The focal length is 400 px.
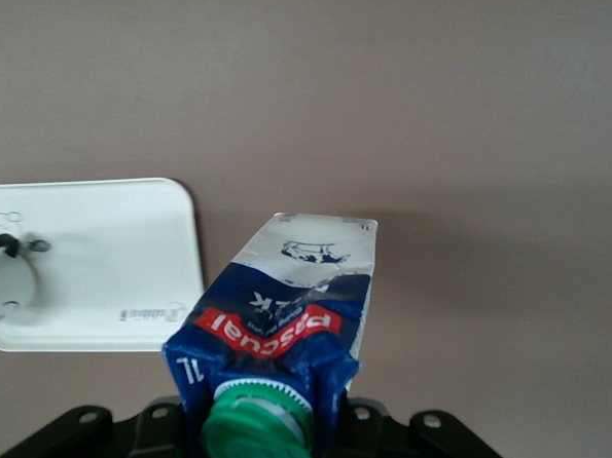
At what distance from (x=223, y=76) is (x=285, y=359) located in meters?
0.370

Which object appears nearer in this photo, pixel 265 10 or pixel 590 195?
pixel 265 10

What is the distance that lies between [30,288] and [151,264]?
154 millimetres

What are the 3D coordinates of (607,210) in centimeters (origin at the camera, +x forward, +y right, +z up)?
(42.9, 32.6, 2.1)

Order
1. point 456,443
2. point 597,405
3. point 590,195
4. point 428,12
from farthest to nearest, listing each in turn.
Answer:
point 597,405 > point 590,195 > point 428,12 > point 456,443

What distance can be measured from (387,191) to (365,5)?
0.612 ft

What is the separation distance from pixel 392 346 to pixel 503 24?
369mm

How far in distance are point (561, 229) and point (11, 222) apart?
25.02 inches

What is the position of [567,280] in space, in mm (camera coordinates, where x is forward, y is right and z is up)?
(453, 299, -60)

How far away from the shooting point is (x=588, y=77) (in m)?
0.396

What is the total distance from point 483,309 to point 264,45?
38.4 cm

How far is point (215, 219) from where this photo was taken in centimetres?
45.8

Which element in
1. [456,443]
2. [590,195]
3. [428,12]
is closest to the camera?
[456,443]

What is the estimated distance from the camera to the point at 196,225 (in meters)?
0.461

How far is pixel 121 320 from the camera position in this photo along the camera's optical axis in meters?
0.498

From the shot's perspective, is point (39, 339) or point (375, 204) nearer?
point (375, 204)

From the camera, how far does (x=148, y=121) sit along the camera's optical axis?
0.434 meters

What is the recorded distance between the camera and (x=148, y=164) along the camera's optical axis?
44.6 cm

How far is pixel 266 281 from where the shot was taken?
0.164 meters

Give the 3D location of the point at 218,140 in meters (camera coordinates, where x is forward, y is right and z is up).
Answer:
(0.434, -0.095, 0.097)

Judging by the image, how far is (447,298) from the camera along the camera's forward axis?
0.467 m

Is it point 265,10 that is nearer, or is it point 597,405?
point 265,10

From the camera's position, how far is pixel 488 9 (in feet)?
1.267
